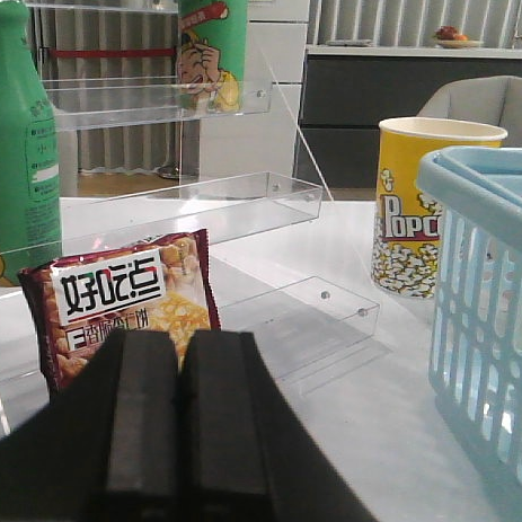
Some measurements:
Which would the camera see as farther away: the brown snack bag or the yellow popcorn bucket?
The yellow popcorn bucket

